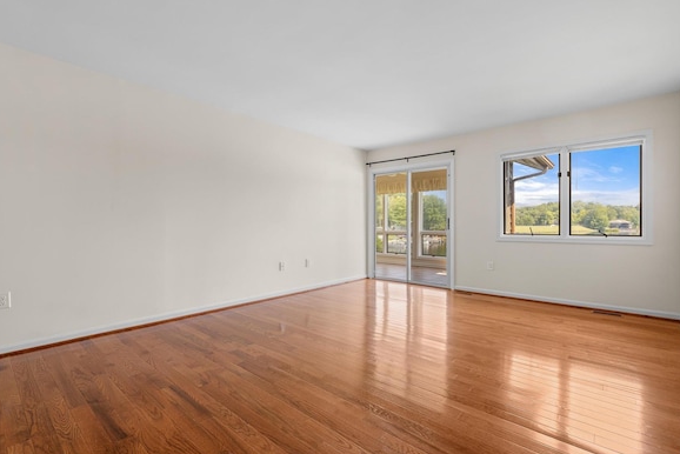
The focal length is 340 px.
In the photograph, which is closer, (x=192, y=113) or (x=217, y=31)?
(x=217, y=31)

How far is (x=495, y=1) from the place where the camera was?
2215mm

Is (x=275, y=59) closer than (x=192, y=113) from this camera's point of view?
Yes

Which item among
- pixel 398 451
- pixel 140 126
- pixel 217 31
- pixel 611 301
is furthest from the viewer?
pixel 611 301

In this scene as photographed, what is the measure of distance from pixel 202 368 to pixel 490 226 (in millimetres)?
4352

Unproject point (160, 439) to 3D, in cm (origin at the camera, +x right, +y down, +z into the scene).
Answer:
(-90, 107, 169)

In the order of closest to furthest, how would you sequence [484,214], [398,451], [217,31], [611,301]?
[398,451] → [217,31] → [611,301] → [484,214]

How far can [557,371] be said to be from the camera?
2503 millimetres

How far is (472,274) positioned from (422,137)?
2.35 m

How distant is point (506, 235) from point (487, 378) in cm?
315

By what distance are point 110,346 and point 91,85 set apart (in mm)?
2444

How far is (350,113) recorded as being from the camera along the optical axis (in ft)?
14.5

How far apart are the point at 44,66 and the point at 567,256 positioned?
6.09 meters

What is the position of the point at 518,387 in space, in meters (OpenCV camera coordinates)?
(1.17, 1.06, 2.24)

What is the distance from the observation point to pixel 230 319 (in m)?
3.82

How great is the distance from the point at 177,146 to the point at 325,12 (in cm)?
239

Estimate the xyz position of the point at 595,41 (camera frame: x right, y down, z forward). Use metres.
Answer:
(2.03, -1.47, 2.71)

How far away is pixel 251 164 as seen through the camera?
182 inches

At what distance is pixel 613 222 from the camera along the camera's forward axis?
4259 millimetres

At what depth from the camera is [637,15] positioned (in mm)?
2378

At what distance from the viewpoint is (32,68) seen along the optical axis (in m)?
2.88

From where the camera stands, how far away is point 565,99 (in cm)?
394

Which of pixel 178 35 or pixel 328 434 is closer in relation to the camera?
pixel 328 434
